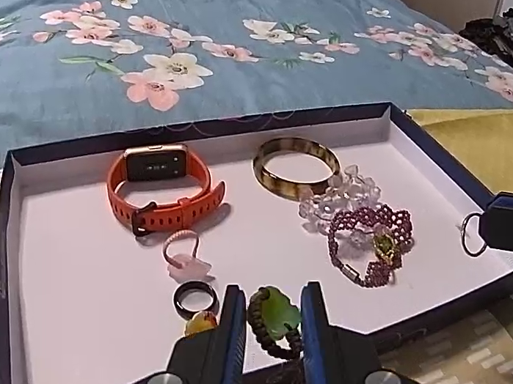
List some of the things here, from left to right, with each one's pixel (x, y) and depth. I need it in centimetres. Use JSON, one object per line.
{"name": "orange smartwatch", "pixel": [170, 161], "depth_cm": 29.2}
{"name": "pink hair tie", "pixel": [187, 267], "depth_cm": 23.3}
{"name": "green beaded ring", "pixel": [271, 317], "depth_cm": 12.7}
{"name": "brown bangle", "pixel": [283, 188], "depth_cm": 29.9}
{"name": "dark red beaded bracelet", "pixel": [391, 231], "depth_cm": 27.2}

